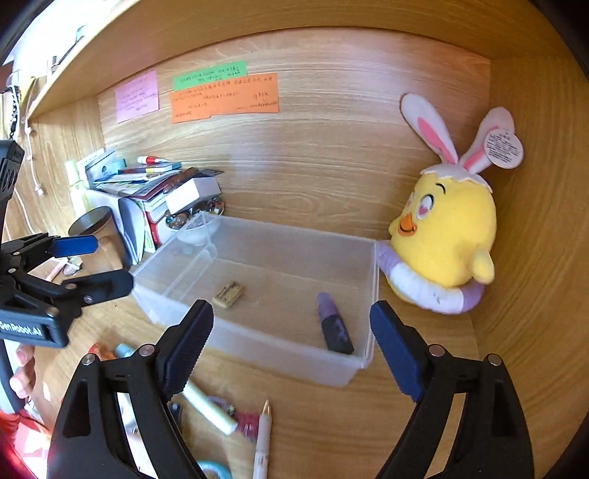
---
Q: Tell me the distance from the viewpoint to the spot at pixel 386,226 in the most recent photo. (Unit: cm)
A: Its depth is about 35.9 centimetres.
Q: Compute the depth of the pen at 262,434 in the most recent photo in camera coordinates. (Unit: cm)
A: About 14.9 centimetres.
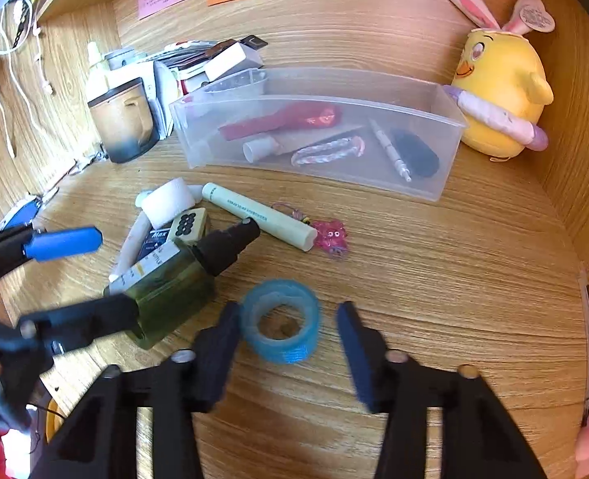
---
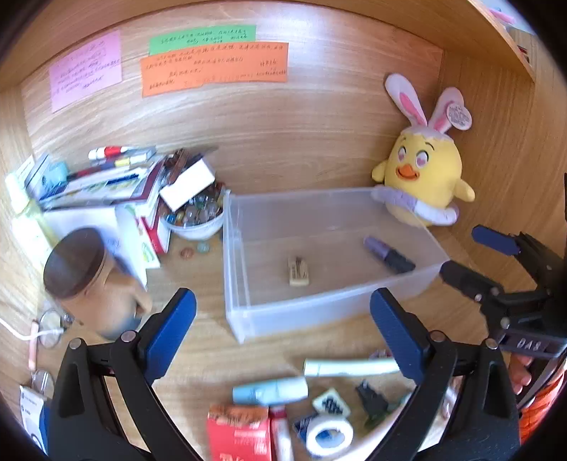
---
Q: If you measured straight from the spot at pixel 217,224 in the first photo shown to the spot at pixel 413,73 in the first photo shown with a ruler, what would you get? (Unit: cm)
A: Roughly 36.6 centimetres.
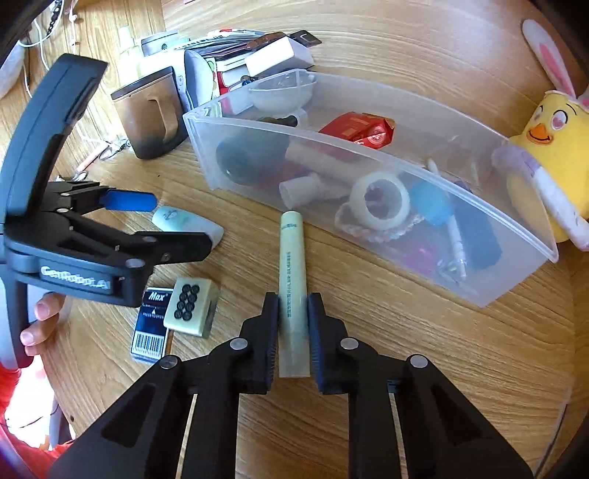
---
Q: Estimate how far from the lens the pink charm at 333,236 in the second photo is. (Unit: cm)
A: Looks like 15.9 centimetres.
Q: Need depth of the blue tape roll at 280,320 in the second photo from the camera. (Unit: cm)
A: Roughly 13.0 centimetres.
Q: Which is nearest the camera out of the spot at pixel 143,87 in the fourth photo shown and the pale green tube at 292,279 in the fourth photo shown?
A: The pale green tube at 292,279 in the fourth photo shown, it seems.
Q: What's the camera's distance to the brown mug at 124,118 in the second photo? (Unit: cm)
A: Estimated at 25.9 centimetres.
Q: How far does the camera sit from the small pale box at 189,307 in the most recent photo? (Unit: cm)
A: Close to 11.7 centimetres.
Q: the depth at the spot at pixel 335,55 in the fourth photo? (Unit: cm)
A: Somewhere near 24.3 centimetres.
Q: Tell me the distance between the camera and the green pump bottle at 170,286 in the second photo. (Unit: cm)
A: Looks like 10.8 centimetres.
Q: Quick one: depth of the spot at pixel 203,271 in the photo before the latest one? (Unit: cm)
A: Its depth is about 28.2 centimetres.
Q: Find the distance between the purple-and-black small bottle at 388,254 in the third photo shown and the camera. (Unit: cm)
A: Maybe 28.7 centimetres.
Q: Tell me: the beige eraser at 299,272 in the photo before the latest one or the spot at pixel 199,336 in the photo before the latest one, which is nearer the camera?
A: The spot at pixel 199,336 in the photo before the latest one is closest.
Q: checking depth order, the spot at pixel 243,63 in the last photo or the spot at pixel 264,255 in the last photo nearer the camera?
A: The spot at pixel 264,255 in the last photo, by the look of it.
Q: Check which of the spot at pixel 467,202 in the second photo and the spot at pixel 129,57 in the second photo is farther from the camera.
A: The spot at pixel 129,57 in the second photo is the farther one.
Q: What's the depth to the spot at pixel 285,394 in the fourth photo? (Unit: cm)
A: It's about 10.1 centimetres away.
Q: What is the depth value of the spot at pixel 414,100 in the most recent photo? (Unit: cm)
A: Somewhere near 17.0 centimetres.
